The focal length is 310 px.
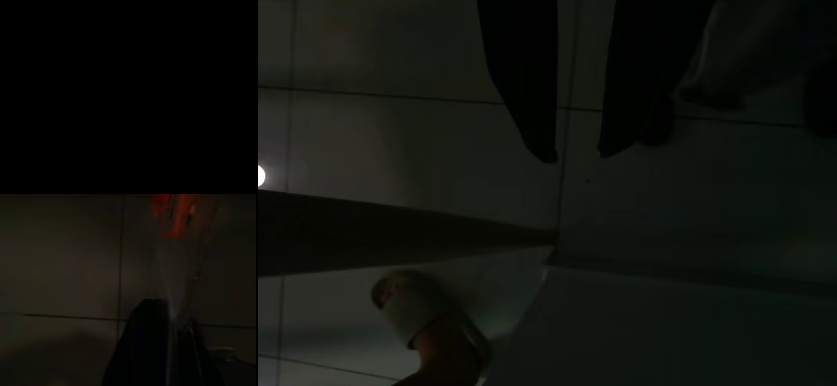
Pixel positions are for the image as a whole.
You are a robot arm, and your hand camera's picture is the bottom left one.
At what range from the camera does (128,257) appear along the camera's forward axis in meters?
0.659

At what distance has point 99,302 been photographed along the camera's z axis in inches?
26.66

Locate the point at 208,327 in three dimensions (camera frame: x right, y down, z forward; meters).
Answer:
(0.164, 0.075, 0.629)

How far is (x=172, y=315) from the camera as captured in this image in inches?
3.39

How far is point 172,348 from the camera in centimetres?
7.9

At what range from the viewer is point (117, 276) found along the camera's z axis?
66.6 cm

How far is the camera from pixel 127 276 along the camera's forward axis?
2.169ft

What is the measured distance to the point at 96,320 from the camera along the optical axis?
0.680 m

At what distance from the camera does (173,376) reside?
0.075m

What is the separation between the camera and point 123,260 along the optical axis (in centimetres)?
66.2

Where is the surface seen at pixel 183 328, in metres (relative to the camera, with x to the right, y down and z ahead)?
(0.015, 0.010, 0.084)
